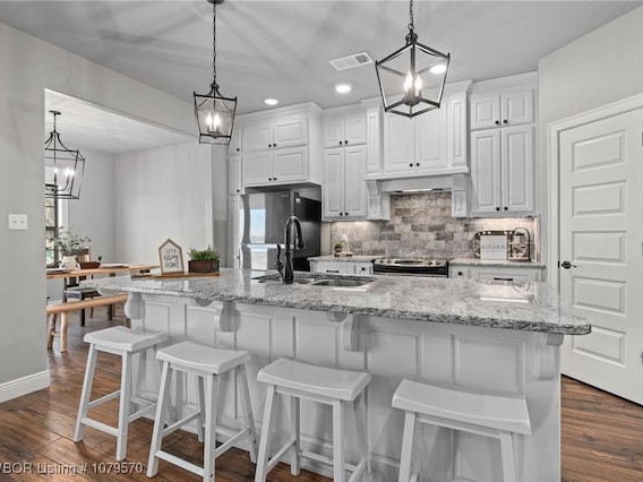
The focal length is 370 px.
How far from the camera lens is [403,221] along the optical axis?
457cm

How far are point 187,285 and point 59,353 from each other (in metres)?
2.86

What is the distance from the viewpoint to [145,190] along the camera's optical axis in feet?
21.8

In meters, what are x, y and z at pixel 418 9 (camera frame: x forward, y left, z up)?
(2.62, -0.68, 1.63)

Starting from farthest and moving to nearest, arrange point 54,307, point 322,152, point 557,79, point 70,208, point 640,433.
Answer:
point 70,208 > point 322,152 > point 54,307 > point 557,79 > point 640,433

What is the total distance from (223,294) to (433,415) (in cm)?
102

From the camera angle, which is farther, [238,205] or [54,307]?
[238,205]

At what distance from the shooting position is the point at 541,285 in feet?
6.49

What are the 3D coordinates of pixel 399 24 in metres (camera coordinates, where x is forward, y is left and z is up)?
(2.81, -0.59, 1.63)

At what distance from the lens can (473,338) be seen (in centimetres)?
150

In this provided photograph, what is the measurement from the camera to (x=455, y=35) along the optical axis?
2979mm

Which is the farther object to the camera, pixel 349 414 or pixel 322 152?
pixel 322 152

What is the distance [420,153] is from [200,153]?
11.1 feet

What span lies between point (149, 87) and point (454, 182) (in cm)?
341

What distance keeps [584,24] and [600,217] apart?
4.89 feet

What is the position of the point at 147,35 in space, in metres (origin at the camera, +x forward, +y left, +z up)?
(3.02, 1.38, 1.64)

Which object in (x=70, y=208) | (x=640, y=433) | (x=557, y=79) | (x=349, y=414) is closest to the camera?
(x=349, y=414)

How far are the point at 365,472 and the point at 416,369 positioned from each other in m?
0.52

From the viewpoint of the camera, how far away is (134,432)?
228 centimetres

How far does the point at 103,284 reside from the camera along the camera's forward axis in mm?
2220

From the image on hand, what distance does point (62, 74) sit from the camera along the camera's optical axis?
127 inches

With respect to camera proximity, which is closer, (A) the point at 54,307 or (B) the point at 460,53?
(B) the point at 460,53

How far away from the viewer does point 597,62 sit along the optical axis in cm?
292
